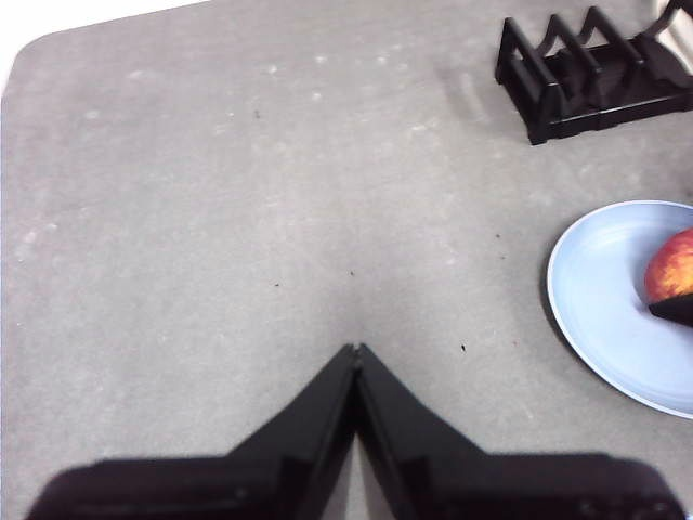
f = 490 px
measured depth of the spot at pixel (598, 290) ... 16.7 inches
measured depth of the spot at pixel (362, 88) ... 23.9 inches
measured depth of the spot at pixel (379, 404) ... 3.7 inches
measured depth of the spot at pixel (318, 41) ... 26.3 inches
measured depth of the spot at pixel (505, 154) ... 20.8 inches
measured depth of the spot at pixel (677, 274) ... 15.5 inches
